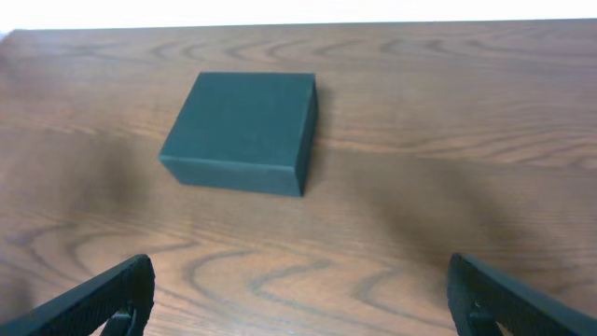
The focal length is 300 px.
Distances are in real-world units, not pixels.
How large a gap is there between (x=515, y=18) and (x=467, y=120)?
0.999 feet

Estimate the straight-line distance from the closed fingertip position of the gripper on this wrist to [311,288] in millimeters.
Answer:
319

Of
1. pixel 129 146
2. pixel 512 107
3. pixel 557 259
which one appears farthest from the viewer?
pixel 129 146

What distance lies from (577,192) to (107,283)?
0.542 m

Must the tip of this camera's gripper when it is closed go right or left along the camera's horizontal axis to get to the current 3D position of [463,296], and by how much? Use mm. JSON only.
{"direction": "right", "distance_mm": 47}

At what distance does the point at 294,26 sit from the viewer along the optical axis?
696 millimetres

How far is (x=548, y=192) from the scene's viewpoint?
41.2 centimetres

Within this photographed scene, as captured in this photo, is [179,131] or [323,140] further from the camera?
[323,140]

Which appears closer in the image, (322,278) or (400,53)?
(322,278)

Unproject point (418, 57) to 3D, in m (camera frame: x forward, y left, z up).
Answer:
(0.587, -0.239, 0.213)

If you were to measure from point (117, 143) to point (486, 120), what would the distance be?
657 mm

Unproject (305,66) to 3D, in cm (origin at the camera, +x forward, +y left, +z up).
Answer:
(61.7, -2.0, 20.4)

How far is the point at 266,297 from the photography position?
0.392 m

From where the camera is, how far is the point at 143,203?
495 mm

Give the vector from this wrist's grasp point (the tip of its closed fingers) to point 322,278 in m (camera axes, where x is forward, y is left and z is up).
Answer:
(0.299, -0.035, -0.111)

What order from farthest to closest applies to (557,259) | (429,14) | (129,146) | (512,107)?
(429,14)
(129,146)
(512,107)
(557,259)

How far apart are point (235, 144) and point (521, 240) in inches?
15.61

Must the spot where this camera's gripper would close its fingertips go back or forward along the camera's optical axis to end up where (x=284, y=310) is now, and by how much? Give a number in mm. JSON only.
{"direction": "forward", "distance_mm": 285}

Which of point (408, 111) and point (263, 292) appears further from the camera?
point (408, 111)

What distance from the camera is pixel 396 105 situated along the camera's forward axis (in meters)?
0.530

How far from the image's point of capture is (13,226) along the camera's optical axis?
505 millimetres

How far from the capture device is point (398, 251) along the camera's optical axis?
399 millimetres

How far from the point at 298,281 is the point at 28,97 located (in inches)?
29.66

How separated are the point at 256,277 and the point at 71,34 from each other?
86.4 centimetres

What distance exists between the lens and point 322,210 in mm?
445

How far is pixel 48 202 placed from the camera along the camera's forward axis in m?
0.521

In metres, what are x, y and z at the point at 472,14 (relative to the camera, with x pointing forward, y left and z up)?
(0.622, -0.367, 0.315)
